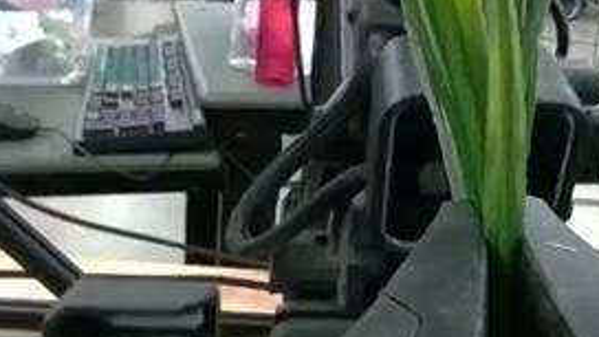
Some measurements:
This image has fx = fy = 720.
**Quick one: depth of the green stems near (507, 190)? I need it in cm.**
Around 9.8 centimeters

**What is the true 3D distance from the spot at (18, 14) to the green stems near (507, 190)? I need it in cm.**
Around 107.7 centimeters

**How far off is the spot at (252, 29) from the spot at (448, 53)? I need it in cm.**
Around 92.8 centimeters

